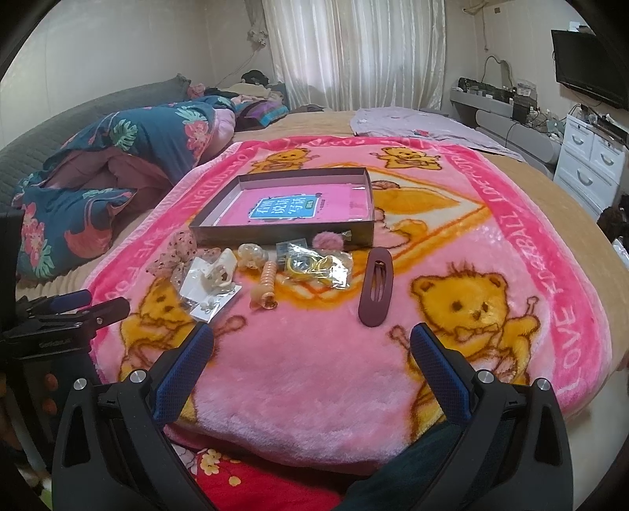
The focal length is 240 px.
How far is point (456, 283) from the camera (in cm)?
25.8
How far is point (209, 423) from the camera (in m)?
0.181
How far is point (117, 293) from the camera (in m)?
0.323
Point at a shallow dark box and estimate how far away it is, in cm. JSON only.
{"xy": [275, 236], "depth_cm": 35.2}
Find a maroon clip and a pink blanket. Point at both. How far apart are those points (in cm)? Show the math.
Maroon clip: pixel (376, 291), depth ≈ 25.5 cm
Pink blanket: pixel (471, 244), depth ≈ 31.5 cm
Offset in the image plane ≈ 18.7 cm
Depth offset = 31.5 - 25.5 = 6.0 cm
Distance = √(offset in the image plane² + depth offset²) = √(18.7² + 6.0²) = 19.6 cm
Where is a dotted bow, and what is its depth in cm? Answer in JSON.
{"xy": [173, 258], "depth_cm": 30.2}
